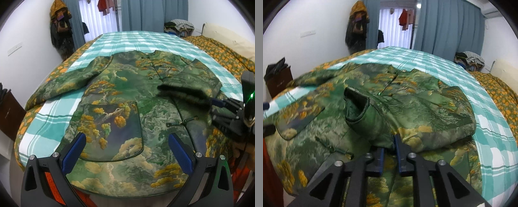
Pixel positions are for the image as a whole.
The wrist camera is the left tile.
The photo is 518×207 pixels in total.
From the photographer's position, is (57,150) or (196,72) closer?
(57,150)

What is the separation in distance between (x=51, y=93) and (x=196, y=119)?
0.48 metres

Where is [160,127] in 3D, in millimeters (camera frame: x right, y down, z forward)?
(69, 43, 190)

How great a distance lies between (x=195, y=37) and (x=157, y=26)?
1007mm

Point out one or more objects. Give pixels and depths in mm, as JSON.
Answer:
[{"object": "jacket", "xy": [127, 102], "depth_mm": 250}]

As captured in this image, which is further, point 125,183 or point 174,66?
point 174,66

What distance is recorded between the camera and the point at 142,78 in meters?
0.33

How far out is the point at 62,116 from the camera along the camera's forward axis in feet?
0.86

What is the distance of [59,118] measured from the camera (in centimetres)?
25.9

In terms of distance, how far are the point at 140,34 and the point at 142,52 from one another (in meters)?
0.93

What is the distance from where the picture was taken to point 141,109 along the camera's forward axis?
0.759 feet

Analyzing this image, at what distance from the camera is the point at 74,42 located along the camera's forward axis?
182.5 centimetres

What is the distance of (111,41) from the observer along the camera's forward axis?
0.85 metres

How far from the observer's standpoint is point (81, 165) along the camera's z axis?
142mm

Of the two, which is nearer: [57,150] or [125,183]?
[125,183]

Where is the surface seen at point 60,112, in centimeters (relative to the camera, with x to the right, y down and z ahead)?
(-21.8, 2.2, 27.4)

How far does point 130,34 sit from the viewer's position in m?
1.09

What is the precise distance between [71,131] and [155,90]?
24.6 cm
